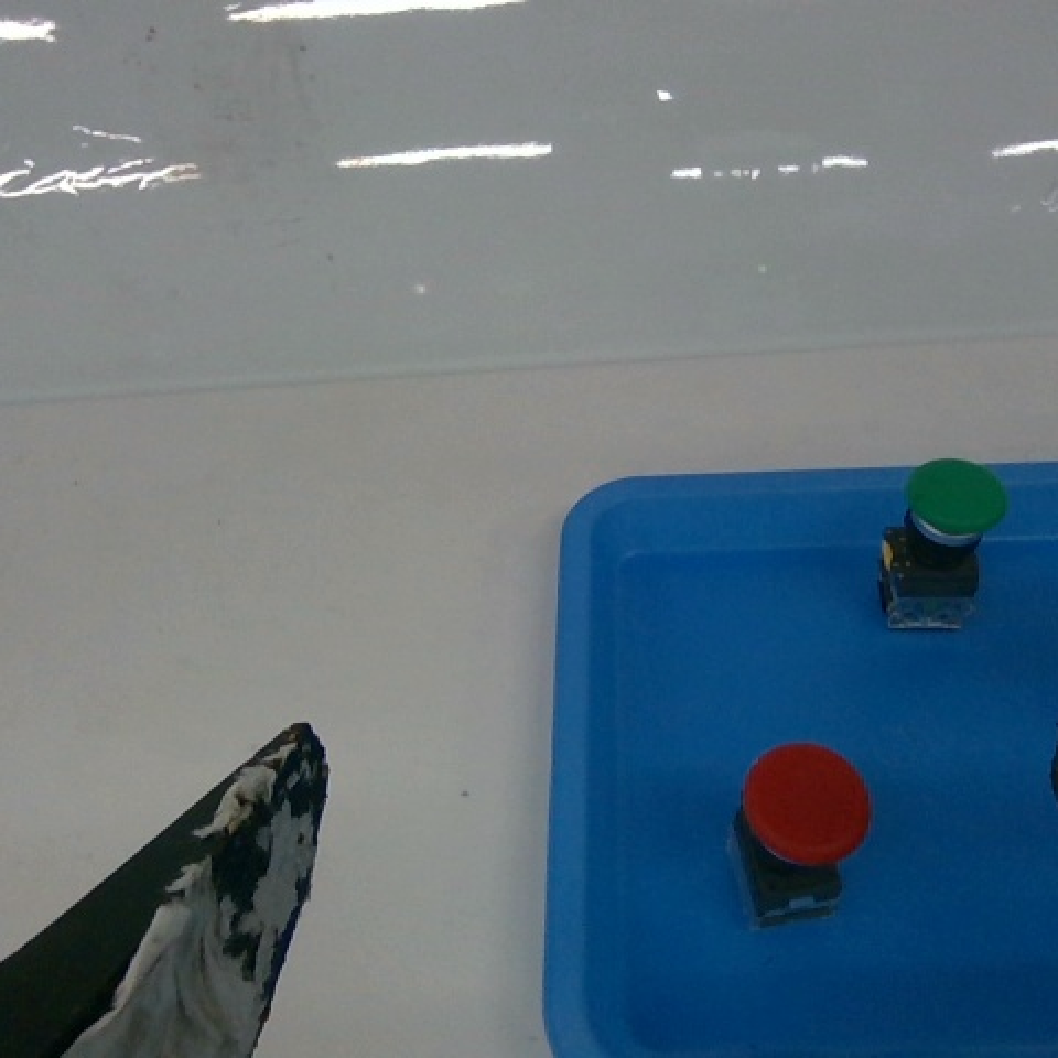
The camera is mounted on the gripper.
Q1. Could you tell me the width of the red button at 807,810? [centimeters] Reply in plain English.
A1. Edge to edge, the red button at 807,810 spans 3.7 centimeters.

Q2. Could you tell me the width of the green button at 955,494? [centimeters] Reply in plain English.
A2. Edge to edge, the green button at 955,494 spans 3.8 centimeters.

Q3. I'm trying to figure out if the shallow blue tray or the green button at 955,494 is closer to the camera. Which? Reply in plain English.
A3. Of the green button at 955,494 and the shallow blue tray, the one nearer the lens is the green button.

